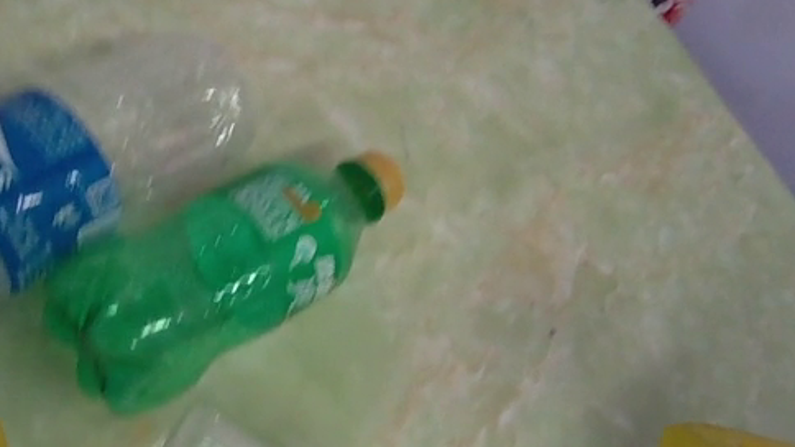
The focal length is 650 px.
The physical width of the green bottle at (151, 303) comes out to 0.05 meters.
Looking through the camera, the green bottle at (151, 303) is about 0.21 meters away.
